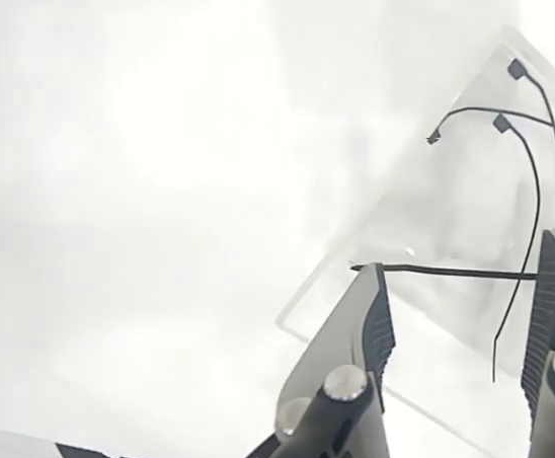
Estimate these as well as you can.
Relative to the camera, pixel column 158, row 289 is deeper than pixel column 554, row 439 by 13.5 centimetres.
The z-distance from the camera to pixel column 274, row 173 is 16.2 centimetres.
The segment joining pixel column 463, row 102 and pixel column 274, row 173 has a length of 6.6 centimetres.
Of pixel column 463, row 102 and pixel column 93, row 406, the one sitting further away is pixel column 93, row 406.
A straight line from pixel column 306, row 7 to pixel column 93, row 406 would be 20.0 centimetres long.
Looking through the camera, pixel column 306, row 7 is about 13.6 centimetres away.
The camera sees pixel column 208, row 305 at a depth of 19.7 centimetres.
